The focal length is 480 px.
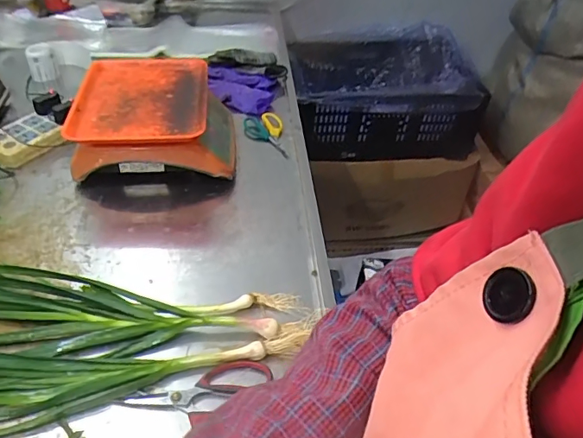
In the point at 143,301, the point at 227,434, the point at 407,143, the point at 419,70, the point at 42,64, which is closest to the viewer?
the point at 227,434

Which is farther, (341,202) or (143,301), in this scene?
(341,202)

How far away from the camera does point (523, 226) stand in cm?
21.8

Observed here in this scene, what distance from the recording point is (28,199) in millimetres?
833

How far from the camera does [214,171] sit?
0.87m

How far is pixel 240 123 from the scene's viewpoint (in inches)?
41.03

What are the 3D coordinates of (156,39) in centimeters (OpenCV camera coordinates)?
(-35.4, -47.0, 127.7)

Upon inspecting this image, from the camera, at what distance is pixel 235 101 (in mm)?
1092

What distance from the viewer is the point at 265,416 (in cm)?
28.5

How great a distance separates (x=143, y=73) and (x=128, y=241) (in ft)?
1.19

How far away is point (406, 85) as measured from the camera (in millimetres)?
1718

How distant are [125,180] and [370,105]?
82.9cm

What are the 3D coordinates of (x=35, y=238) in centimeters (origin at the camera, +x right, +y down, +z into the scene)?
(-41.8, 3.2, 76.7)

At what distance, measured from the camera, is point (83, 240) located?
2.505 feet

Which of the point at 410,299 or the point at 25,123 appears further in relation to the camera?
the point at 25,123

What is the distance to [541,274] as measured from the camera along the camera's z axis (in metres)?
0.20

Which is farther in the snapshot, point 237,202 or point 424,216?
point 424,216

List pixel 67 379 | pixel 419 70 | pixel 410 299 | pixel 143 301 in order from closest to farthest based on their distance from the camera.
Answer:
pixel 410 299, pixel 67 379, pixel 143 301, pixel 419 70

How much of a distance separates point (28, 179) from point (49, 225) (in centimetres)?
15.6

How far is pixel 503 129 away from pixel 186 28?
1.01 m

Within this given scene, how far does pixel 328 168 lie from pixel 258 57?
420mm

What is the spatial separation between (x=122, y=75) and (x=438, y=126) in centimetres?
96.3

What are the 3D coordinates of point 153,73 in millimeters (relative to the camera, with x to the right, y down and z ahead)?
(-274, -288, 958)
